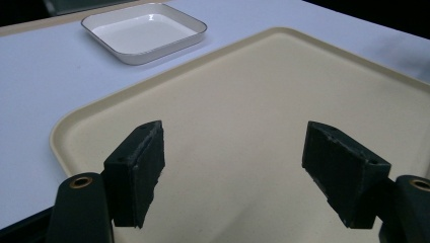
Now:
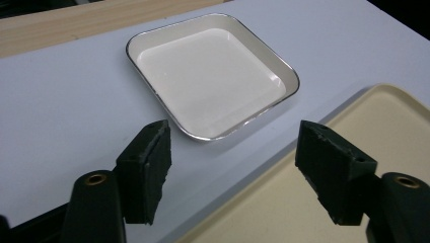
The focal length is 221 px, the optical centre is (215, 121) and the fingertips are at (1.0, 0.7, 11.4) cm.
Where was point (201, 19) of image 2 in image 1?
[140, 7]
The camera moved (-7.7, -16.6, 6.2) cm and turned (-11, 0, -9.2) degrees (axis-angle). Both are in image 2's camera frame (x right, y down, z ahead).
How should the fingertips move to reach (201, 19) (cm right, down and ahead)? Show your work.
Same point in image 1: (140, 7)
Lens distortion: small
With the camera's turn undone = (140, 7) rotated by (11, 0, 9.2) degrees = (155, -66)
Parallax in y = -66 − 19 = -85 px
Pixels from centre = -66 − 121 = -187 px
Depth = (focal length × move down − pixels from centre × move ahead) / parallax = (221 × (-16.6) − (-187) × 6.2) / (-85) = (-3668.6 − (-1159.4)) / (-85) = -2509.2 / (-85) = 29.5 cm
Right of the camera = (x − centre x) × depth / focal length = (201 − 215) × 29.5 / 221 = -1.9 cm
Down from the camera = (y − centre y) × depth / focal length = (19 − 121) × 29.5 / 221 = -13.6 cm
From the fingertips = (right, down, depth) − fingertips = (-1.9, -13.6, 29.5) − (1.0, 0.7, 11.4) = (-2.9, -14.3, 18.1) cm
Would the fingertips close on that exact spot? no
